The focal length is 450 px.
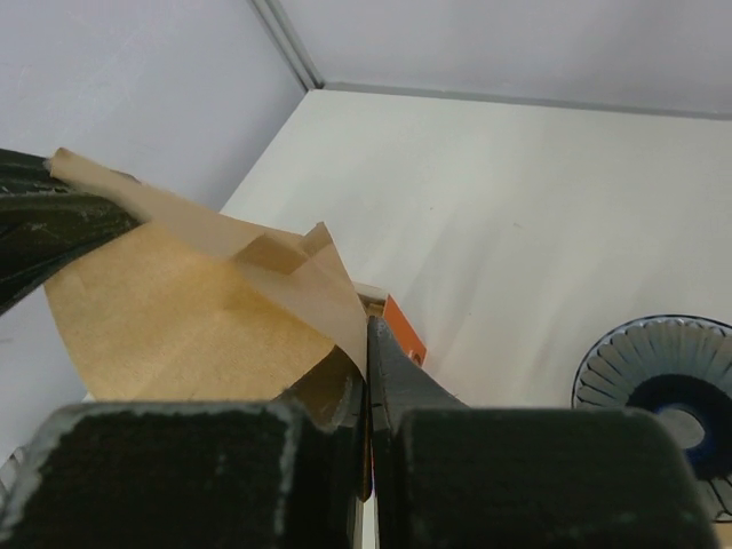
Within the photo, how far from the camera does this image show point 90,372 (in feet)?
0.467

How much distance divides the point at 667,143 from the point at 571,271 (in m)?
0.180

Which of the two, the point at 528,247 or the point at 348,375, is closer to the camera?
the point at 348,375

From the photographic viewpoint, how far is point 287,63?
77.1 cm

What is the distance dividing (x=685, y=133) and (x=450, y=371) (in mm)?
352

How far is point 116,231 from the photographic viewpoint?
13.8 cm

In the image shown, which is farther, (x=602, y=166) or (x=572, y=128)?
(x=572, y=128)

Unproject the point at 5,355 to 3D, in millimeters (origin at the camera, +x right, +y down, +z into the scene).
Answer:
(-476, 102, 575)

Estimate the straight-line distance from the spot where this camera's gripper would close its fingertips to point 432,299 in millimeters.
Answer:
341

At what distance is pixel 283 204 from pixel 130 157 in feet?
0.719

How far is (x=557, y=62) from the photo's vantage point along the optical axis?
524 mm

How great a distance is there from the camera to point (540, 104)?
571 millimetres

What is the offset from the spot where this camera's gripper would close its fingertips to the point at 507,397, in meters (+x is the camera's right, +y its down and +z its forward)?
(0.124, 0.092, 0.254)

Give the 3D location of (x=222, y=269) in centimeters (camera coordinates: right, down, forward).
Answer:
(-5.0, -0.3, 14.9)

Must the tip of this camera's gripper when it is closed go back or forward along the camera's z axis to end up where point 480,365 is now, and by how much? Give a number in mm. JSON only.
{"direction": "forward", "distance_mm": 278}

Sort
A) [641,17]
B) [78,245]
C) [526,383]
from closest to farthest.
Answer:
1. [78,245]
2. [526,383]
3. [641,17]

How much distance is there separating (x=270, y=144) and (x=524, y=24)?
42.5cm

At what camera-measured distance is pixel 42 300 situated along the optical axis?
0.589m

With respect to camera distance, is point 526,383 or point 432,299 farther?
point 432,299

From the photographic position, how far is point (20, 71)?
1.646ft

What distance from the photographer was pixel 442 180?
0.562m

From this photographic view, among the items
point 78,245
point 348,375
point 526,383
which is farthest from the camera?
point 526,383

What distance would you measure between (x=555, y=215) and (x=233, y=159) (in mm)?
526

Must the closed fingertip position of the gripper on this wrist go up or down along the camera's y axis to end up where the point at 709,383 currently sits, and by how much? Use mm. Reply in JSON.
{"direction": "down", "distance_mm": 45}

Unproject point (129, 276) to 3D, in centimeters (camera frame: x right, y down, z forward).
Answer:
(-8.0, 0.0, 14.7)

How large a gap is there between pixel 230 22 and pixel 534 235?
1.810ft

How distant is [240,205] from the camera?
697 millimetres
